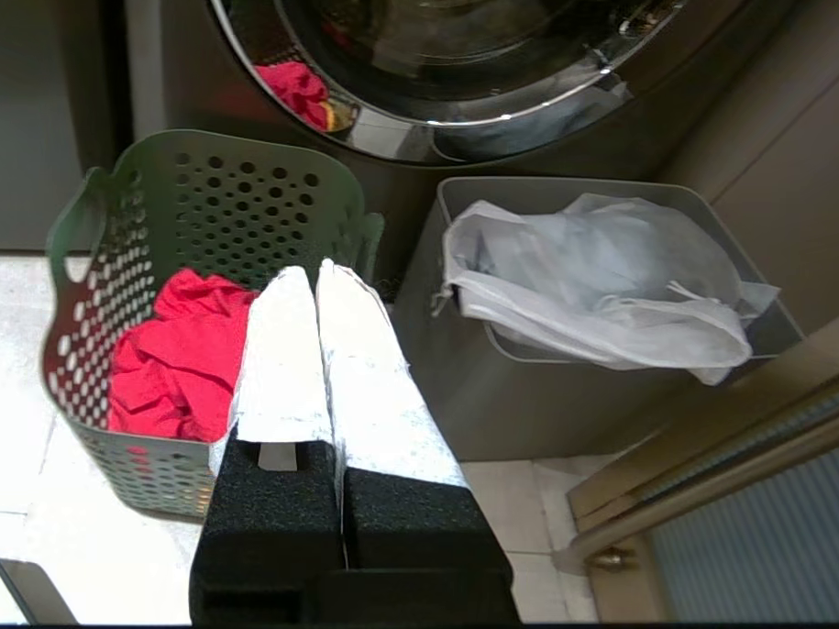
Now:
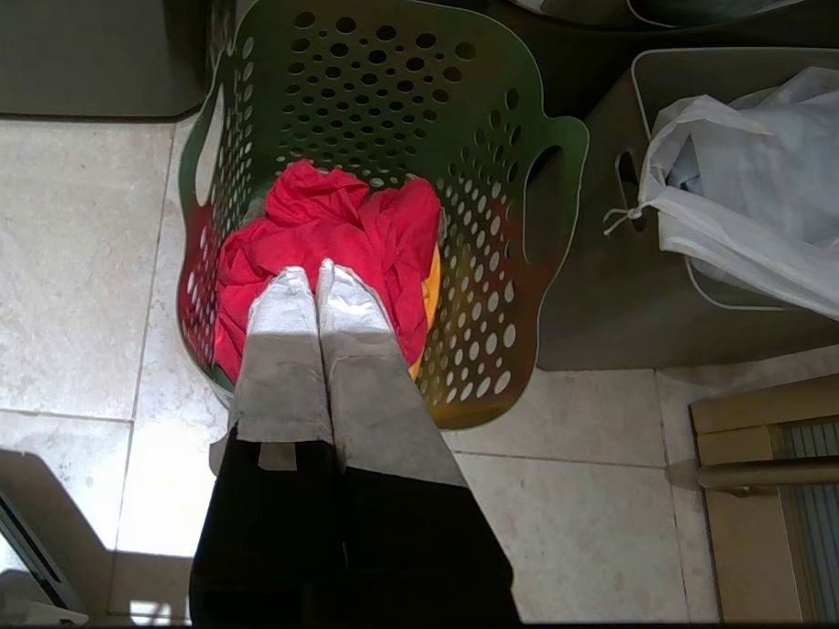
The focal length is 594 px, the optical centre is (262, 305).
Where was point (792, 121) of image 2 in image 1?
[557, 221]
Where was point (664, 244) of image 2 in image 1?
[465, 311]
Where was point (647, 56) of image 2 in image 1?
[450, 182]
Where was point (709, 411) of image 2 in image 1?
[581, 495]
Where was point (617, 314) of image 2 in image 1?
[457, 387]
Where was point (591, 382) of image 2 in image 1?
[473, 473]
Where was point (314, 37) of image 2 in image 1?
[191, 172]
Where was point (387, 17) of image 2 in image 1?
[246, 156]
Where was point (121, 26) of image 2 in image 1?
[45, 171]
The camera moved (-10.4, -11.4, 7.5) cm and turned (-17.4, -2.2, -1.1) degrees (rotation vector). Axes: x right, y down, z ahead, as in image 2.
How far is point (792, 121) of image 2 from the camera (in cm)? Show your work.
Same point in image 1: (557, 221)
Lens distortion: too large to triangulate
Depth by eye: about 49.8 cm
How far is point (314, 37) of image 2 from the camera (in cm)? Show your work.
Same point in image 1: (191, 172)
Lens distortion: small
Without the rotation = (191, 172) rotated by (17.4, 2.2, 1.1) degrees = (211, -39)
Shift in x = 211 - 314 = -103 px
Pixels from centre = 211 - 262 = -51 px
Depth = (focal length * move right - pixels from centre * move ahead) / shift = (594 * (-10.4) - (-51) * 7.5) / (-103) = (-6177.6 - (-382.5)) / (-103) = -5795.1 / (-103) = 56.3 cm
